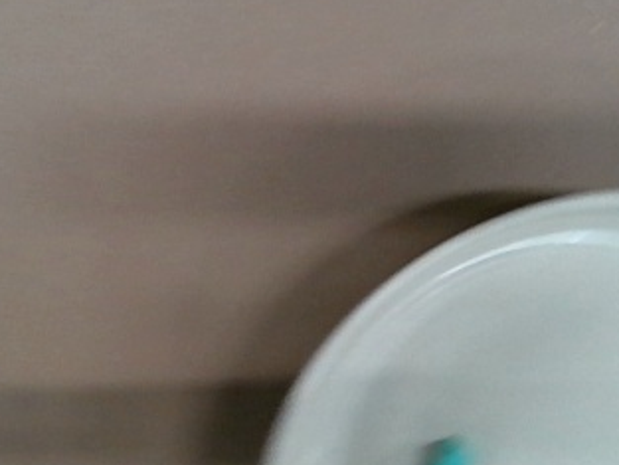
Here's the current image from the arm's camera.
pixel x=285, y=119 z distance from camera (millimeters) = 220
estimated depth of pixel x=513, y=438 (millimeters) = 255
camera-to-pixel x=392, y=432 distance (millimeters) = 245
